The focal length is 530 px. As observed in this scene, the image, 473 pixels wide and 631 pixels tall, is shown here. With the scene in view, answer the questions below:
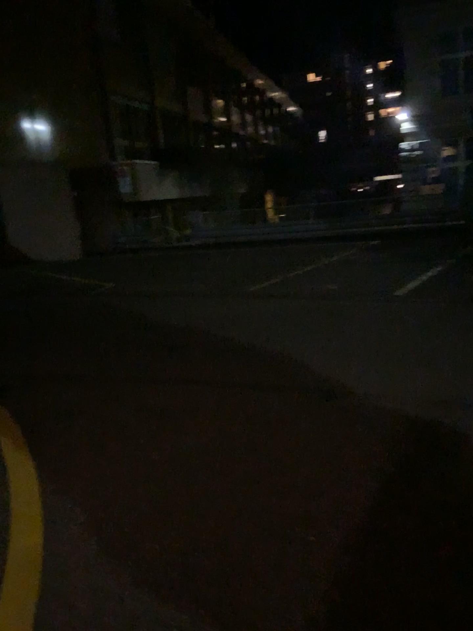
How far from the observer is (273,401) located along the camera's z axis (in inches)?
158

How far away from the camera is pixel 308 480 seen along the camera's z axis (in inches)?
111

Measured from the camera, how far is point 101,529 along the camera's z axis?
2500 millimetres

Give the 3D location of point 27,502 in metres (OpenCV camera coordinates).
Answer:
(-1.10, 1.03, 2.78)

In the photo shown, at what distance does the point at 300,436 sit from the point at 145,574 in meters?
1.47

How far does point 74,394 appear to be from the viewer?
14.9 ft

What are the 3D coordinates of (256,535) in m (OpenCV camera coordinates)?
(0.09, 1.03, 2.39)

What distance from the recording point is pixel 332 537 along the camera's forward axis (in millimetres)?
2338

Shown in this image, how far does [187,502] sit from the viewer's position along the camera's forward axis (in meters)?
2.69

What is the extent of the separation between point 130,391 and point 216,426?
1174 mm

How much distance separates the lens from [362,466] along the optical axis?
2.95m

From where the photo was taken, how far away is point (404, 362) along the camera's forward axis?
4.64 metres

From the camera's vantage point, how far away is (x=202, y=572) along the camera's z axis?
2172 millimetres

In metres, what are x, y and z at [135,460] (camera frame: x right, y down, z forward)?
(-0.61, 0.92, 3.18)

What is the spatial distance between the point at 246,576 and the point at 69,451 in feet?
5.53
